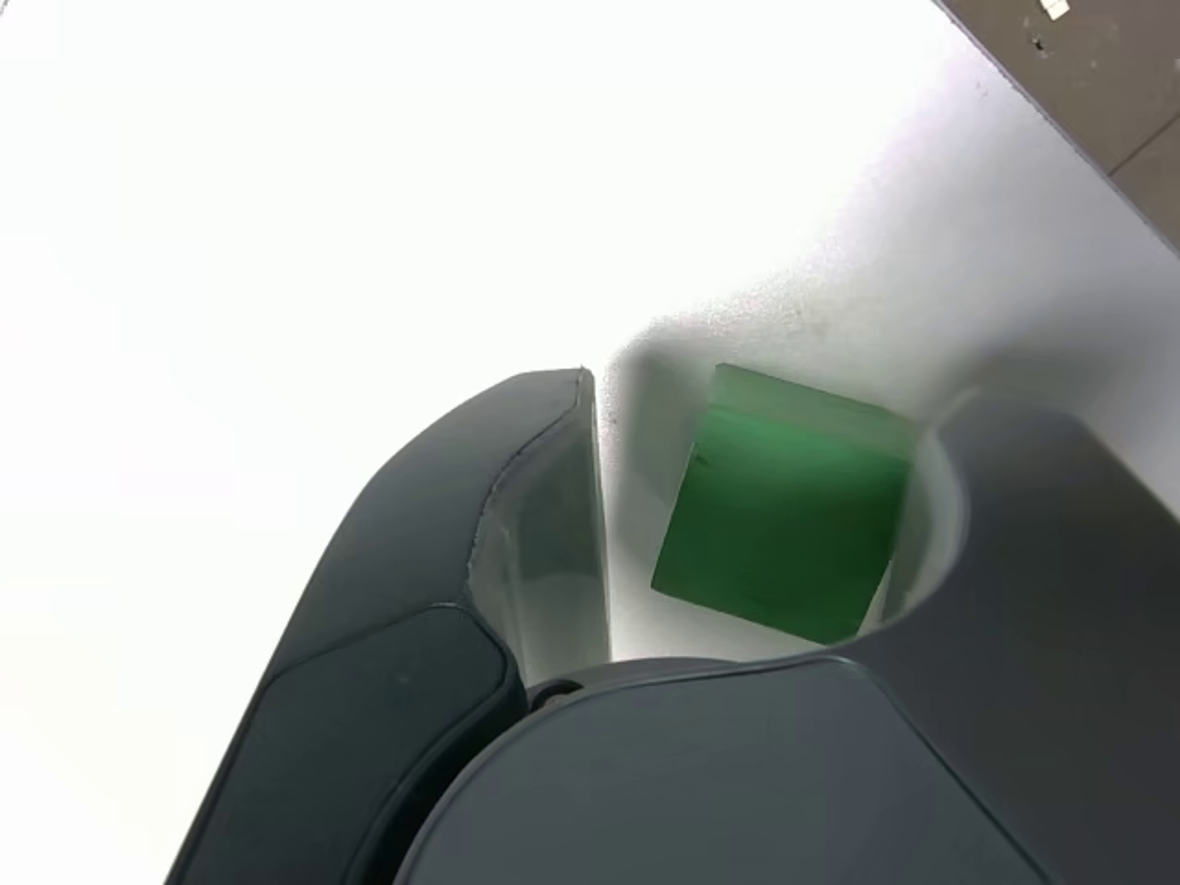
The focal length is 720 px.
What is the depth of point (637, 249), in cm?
16.0
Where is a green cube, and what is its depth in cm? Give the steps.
Position in the image: (784, 504)
Edge pixels: (684, 475), (894, 539)
Size in pixels = √((894 - 684)² + (539 - 475)²) = 220 px
True size ≈ 3.8 cm
Depth = focal length × true size / size in pixels = 720 × 3.8 / 220 = 12.4 cm
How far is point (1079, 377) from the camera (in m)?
0.15
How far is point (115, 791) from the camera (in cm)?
25.9
